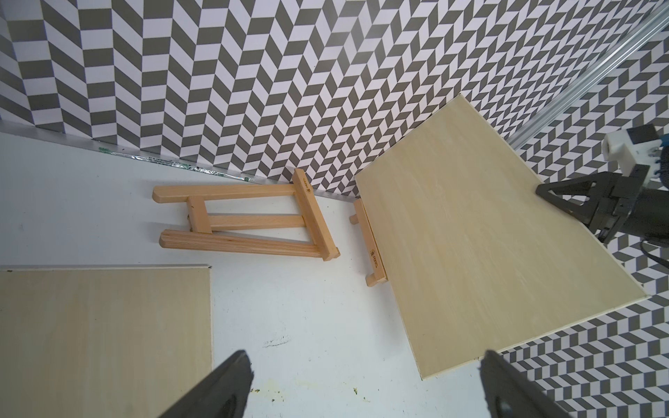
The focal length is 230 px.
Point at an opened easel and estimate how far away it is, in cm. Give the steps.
Location: (371, 246)
Endpoints: (356, 199), (377, 283)
Apparent span = sqrt((377 - 356)^2 + (283 - 199)^2) = 87 px
Actual span: about 20.9 cm
Depth = focal length * actual span / apparent span = 230 * 20.9 / 87 = 55.3 cm
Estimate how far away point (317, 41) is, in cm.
34.3
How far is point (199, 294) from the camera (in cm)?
31.9
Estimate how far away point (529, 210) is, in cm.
35.8
